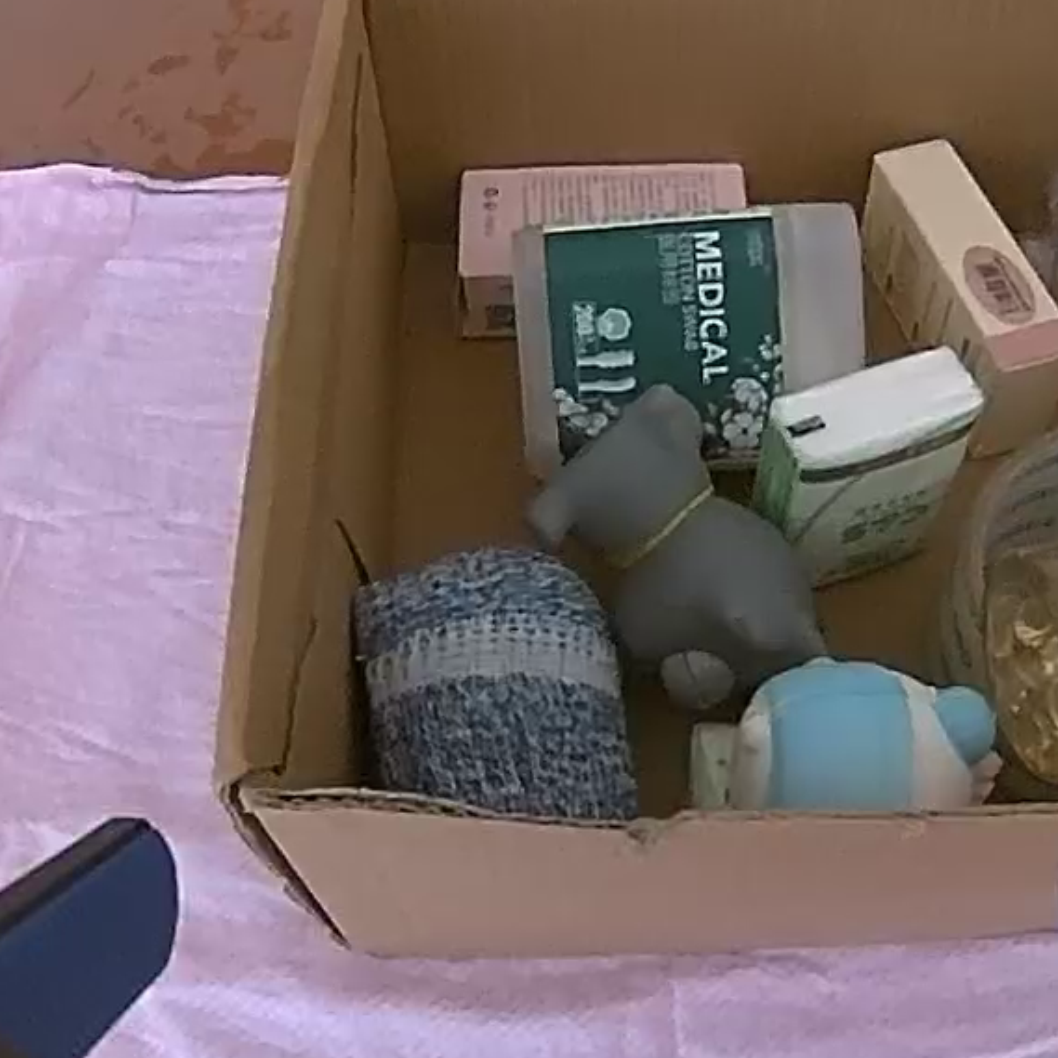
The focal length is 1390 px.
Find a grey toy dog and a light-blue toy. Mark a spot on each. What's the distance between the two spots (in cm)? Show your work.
Grey toy dog: pixel (714, 594), depth ≈ 28.1 cm
Light-blue toy: pixel (839, 729), depth ≈ 24.9 cm
Gap across the image ≈ 3.1 cm
Depth gap = 28.1 - 24.9 = 3.2 cm
Total distance = sqrt(gap across the image^2 + depth gap^2) = sqrt(3.1^2 + 3.2^2) = 4.5 cm
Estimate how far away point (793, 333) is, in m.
0.318
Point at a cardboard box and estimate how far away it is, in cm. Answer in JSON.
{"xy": [787, 58], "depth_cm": 34.2}
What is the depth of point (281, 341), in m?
0.244
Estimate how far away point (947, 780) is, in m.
0.248
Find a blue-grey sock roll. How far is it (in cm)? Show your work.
Position in the image: (488, 653)
Edges: (368, 710), (618, 674)
Size in the image = sqrt((618 - 368)^2 + (710 - 674)^2) = 253 px
True size ≈ 5.3 cm
Depth = focal length * true size / size in the image = 1390 * 5.3 / 253 = 29.1 cm
